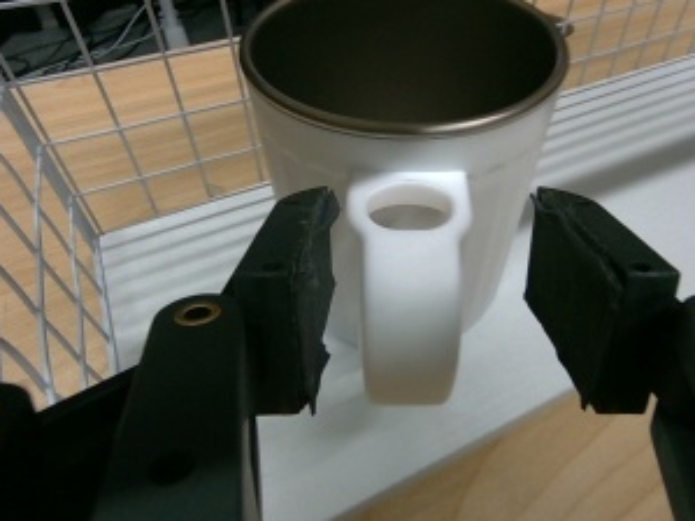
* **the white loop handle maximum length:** 49 millimeters
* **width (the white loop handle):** 17 millimeters
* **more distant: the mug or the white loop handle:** the mug
